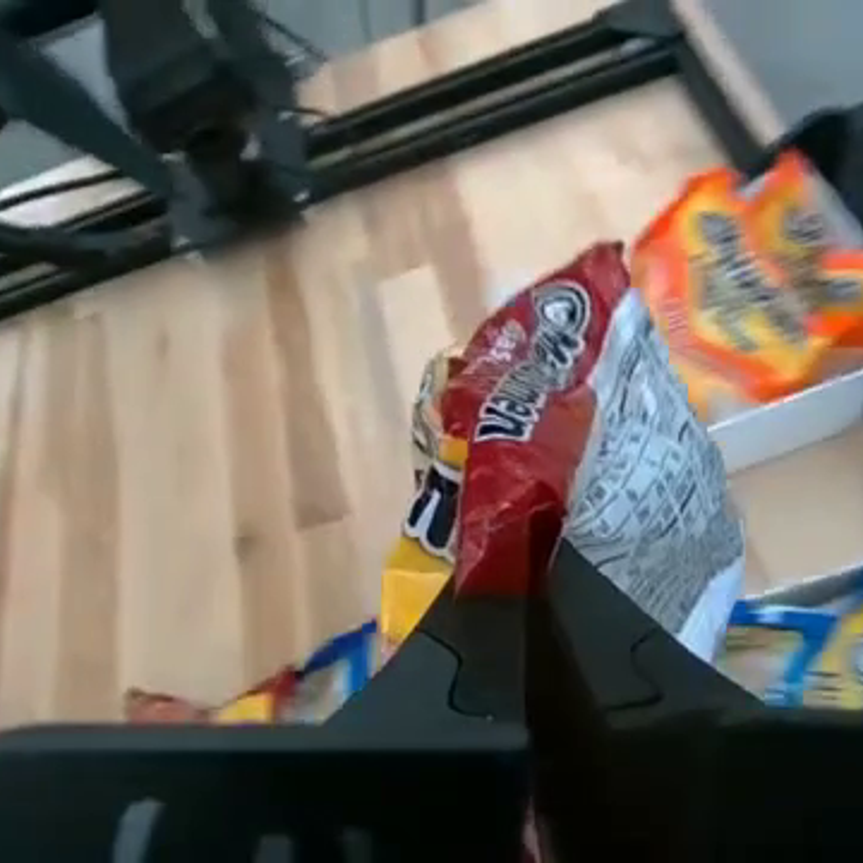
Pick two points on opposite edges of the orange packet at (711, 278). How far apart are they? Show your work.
True size: about 12.1 cm
Endpoints: (671, 204), (775, 396)
Size in the image = sqrt((775 - 671)^2 + (396 - 204)^2) = 218 px
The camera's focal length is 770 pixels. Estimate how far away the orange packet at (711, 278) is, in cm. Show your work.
Depth = focal length * true size / size in the image = 770 * 12.1 / 218 = 42.7 cm
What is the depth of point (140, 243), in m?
0.656
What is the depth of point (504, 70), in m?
0.646
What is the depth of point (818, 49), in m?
1.723
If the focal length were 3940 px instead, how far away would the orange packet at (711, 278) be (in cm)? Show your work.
Depth = focal length * true size / size in the image = 3940 * 12.1 / 218 = 218.7 cm
